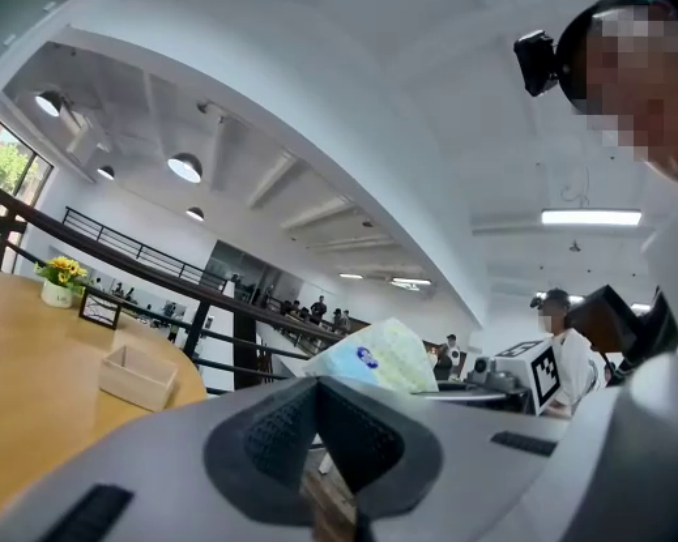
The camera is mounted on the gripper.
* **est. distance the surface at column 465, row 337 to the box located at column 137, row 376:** 5.55 m
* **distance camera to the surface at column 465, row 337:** 4.32 m
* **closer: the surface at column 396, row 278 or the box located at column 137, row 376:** The box located at column 137, row 376
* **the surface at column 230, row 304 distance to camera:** 0.82 m
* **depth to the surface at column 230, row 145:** 2.91 m
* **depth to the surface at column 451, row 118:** 1.69 m
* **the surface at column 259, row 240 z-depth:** 5.27 m
